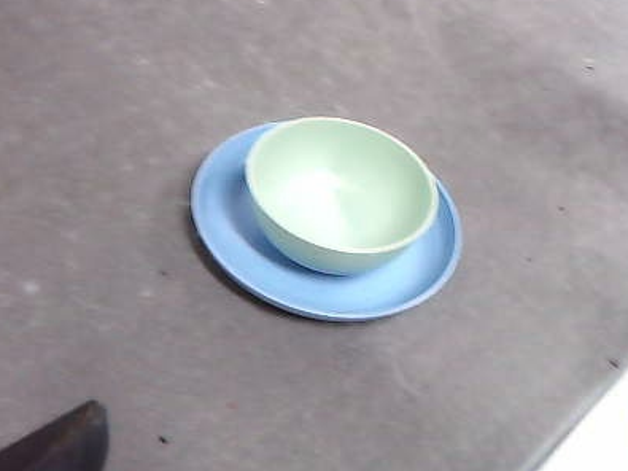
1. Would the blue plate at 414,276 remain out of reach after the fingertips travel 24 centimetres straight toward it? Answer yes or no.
Yes
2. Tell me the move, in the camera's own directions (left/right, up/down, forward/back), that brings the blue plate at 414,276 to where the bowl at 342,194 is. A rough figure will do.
Left: 5 centimetres / up: 6 centimetres / forward: 4 centimetres
